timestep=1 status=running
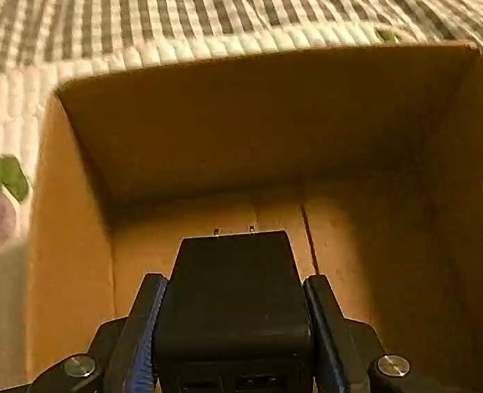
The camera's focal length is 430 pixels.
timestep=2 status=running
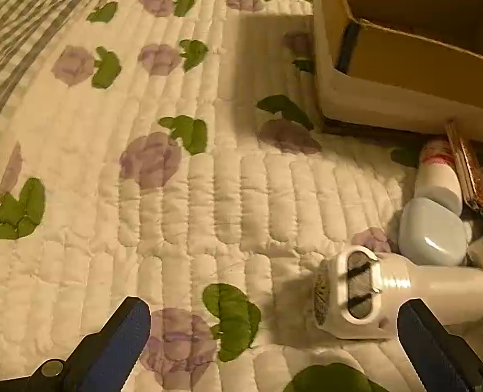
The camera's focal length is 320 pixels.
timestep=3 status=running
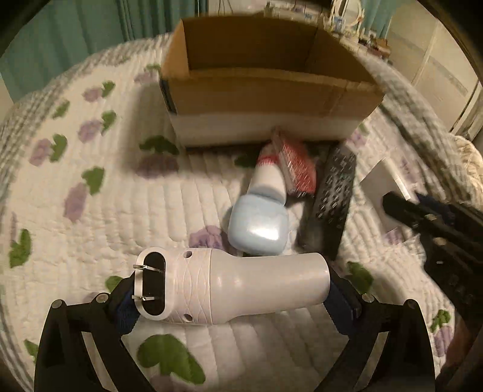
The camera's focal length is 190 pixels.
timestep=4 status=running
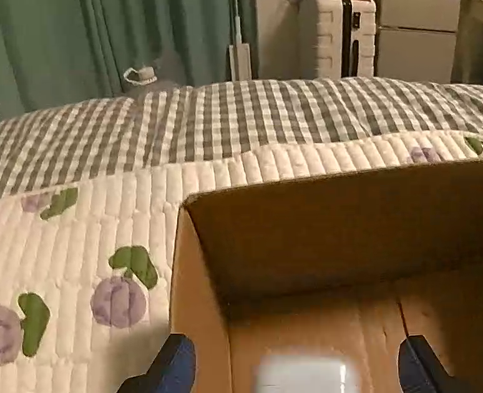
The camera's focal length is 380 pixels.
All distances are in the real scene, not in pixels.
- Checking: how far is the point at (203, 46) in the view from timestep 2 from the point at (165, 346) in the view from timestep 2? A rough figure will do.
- 0.24 m
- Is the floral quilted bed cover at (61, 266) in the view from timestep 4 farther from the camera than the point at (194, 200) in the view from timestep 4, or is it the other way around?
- the floral quilted bed cover at (61, 266) in the view from timestep 4
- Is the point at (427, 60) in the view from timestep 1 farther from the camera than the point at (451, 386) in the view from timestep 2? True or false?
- true
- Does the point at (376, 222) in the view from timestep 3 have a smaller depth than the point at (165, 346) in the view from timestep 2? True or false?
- false
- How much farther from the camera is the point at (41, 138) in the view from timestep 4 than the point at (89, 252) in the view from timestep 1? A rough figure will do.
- 0.22 m
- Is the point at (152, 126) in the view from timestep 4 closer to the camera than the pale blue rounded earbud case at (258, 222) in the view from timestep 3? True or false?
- false
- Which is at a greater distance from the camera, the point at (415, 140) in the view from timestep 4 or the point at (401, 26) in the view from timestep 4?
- the point at (401, 26) in the view from timestep 4
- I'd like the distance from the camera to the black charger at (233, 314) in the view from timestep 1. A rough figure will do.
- 0.10 m
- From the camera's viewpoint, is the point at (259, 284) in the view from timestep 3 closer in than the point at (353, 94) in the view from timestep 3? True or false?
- true
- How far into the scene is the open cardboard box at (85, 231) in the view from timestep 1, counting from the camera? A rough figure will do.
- 0.19 m
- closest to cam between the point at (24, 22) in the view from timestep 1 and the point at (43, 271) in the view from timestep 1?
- the point at (43, 271) in the view from timestep 1
